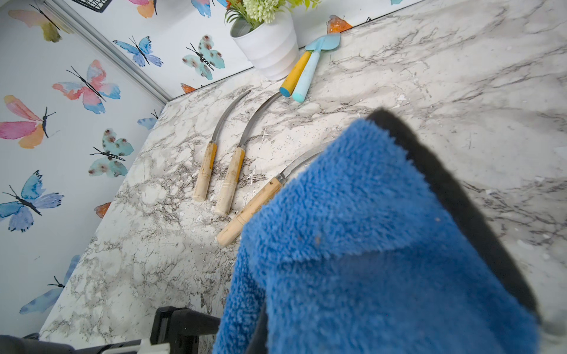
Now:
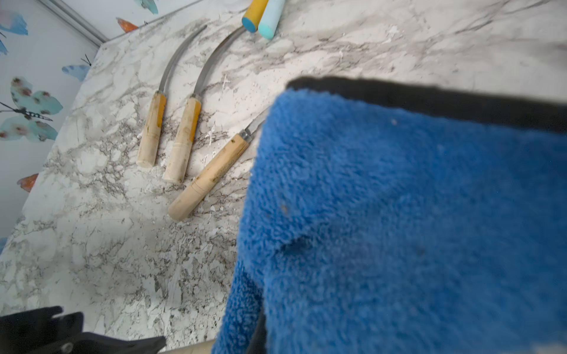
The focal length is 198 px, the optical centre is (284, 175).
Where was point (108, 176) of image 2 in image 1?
[167, 207]
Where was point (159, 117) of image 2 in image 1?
[211, 161]
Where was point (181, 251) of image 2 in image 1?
[224, 273]
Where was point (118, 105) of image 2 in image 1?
[178, 150]
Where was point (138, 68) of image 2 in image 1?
[195, 121]
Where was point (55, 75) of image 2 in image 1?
[132, 126]
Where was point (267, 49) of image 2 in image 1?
[299, 110]
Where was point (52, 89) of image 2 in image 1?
[128, 137]
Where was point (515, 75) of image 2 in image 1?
[504, 136]
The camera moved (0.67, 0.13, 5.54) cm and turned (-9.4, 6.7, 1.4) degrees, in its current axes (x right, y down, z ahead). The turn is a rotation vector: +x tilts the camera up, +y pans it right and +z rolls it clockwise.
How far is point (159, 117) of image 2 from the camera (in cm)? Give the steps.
In image 1: (211, 161)
Lens distortion: small
Corrected for the turn = (211, 161) rotated by (9.4, -6.7, -1.4) degrees = (180, 128)
Shift in x = 180 - 159 = 21 px
Pixels from centre = 180 - 284 = -104 px
Depth = (focal length * move right - pixels from centre * move ahead) / shift = (198 * 0.67 - (-104) * 5.54) / 21 = (132.66 - (-576.16)) / 21 = 708.82 / 21 = 33.8 cm
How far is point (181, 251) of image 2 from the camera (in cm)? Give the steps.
In image 1: (224, 273)
Lens distortion: small, but non-square pixels can throw off triangulation
Estimated depth: about 24.9 cm
